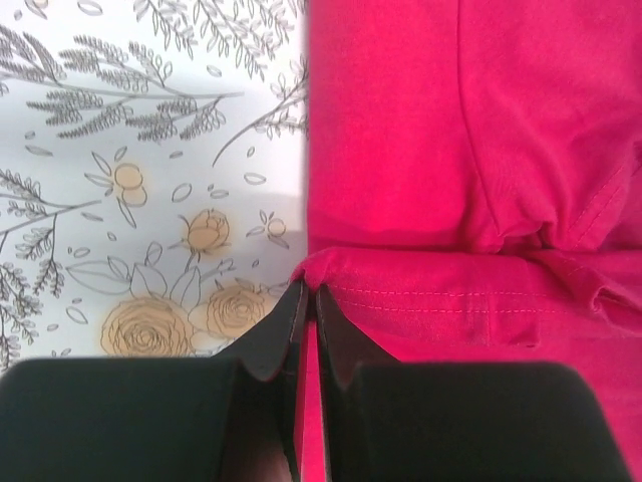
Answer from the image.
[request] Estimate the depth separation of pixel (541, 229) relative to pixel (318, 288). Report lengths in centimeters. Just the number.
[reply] 4.3
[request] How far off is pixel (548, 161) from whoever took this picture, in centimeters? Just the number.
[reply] 17.2
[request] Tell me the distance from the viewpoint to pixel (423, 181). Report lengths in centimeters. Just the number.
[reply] 17.2
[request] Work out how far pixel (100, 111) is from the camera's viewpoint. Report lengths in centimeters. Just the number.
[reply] 15.0
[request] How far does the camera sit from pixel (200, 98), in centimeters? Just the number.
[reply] 15.5
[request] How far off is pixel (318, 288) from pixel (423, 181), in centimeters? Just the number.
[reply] 7.3
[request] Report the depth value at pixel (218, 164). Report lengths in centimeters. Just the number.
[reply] 16.3
